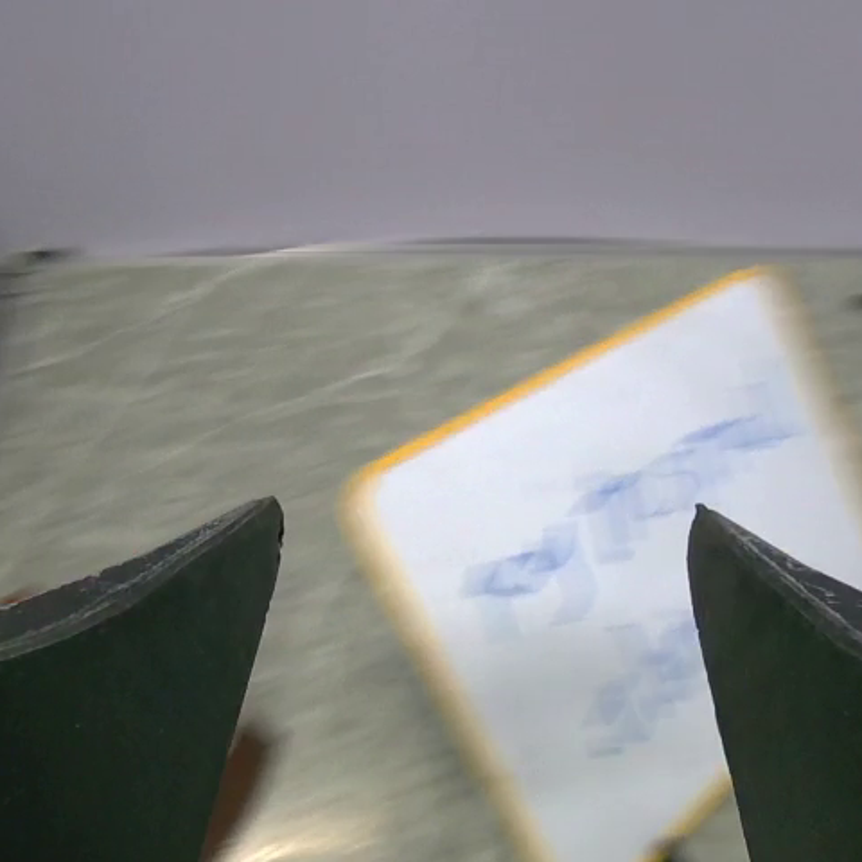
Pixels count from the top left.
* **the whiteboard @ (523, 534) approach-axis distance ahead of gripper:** 4.6 in.
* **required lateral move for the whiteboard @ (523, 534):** Right.
